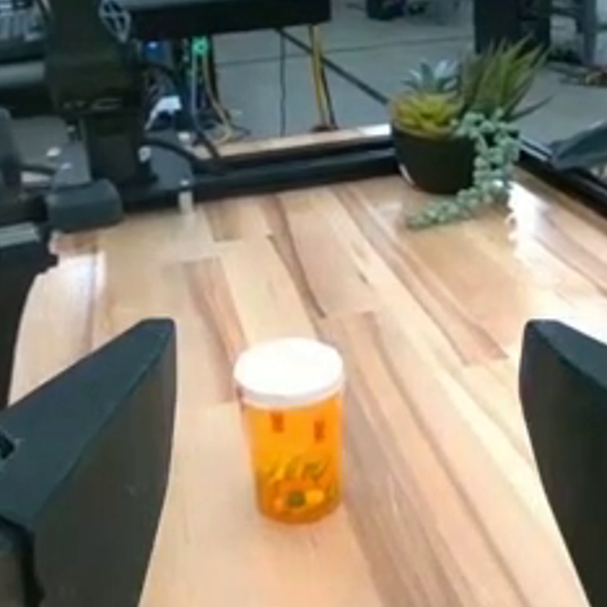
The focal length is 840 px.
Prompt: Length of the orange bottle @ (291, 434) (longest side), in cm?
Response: It measures roughly 7.7 centimeters.

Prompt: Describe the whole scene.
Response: An orange see-through bottle with a white lid stands on a light wood-look table between two dark gripper fingers, with small colorful pieces inside it. Behind it, a dark pot of succulents sits near the back edge of the table. Black equipment and cables are visible on the left and in the background, over a gray floor.

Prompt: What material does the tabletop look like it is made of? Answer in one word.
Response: Wood

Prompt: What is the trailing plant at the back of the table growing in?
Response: A dark round pot

